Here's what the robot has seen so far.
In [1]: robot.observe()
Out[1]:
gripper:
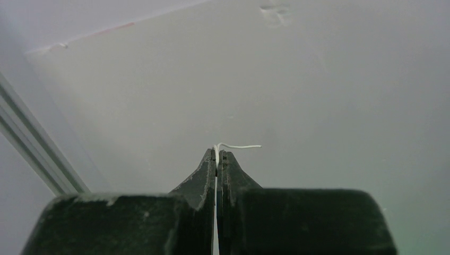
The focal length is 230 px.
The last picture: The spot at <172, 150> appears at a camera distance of 0.336m.
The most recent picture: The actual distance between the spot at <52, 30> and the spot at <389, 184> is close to 0.489m.
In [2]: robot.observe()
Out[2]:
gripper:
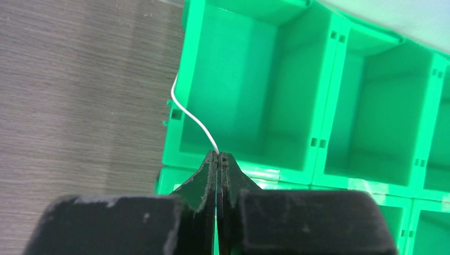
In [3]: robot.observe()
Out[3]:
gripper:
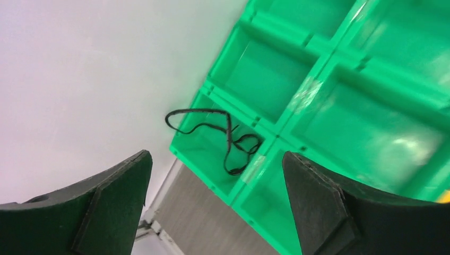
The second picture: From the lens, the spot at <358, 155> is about 0.277m away.
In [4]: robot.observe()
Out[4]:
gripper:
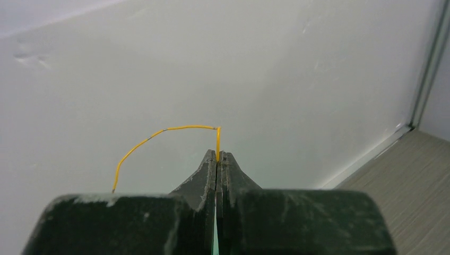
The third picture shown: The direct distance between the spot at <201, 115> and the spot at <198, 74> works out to 0.078m.
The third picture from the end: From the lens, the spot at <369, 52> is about 0.271m away.
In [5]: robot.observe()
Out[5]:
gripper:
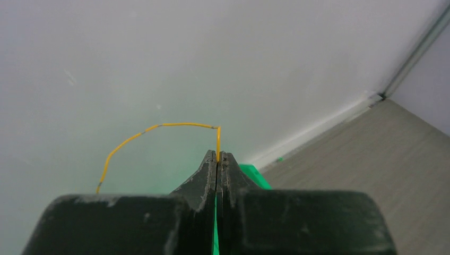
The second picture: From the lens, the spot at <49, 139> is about 0.202m away.
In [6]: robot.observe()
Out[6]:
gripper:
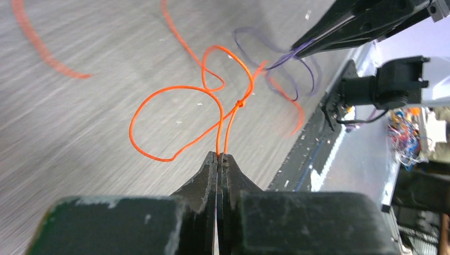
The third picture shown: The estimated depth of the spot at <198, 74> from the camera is 0.395m.
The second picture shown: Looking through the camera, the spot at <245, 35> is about 0.242m away.
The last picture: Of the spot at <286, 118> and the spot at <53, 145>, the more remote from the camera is the spot at <286, 118>.
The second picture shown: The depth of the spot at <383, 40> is 0.244m.
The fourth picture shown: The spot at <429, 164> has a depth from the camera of 0.640m.
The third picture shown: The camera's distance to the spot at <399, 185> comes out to 0.291m.
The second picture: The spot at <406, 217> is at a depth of 0.220m.
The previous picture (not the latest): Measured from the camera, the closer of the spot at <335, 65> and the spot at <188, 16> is the spot at <188, 16>.
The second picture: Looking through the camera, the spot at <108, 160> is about 0.216m away.
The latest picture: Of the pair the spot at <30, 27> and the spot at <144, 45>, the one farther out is the spot at <144, 45>.
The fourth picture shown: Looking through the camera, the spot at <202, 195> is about 0.078m away.
